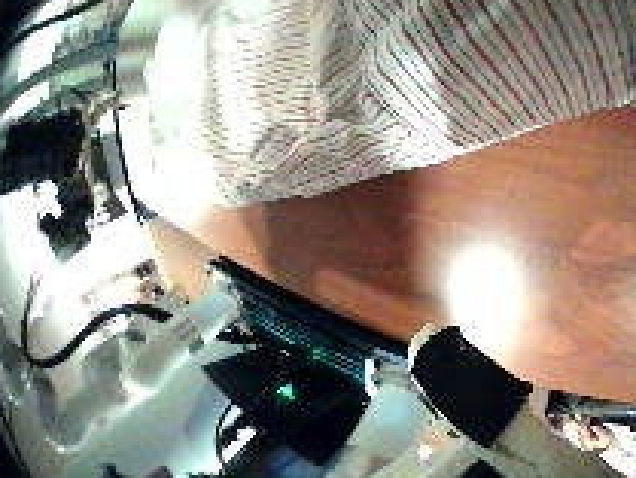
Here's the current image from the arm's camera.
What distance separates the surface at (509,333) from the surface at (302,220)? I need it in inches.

~7.4 in.

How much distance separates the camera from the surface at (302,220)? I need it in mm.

~201 mm.

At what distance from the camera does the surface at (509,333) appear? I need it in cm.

~11.8 cm.

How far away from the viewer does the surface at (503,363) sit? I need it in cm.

~13.0 cm.

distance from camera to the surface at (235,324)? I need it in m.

~0.579 m.

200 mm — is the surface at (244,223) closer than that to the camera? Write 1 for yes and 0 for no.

0

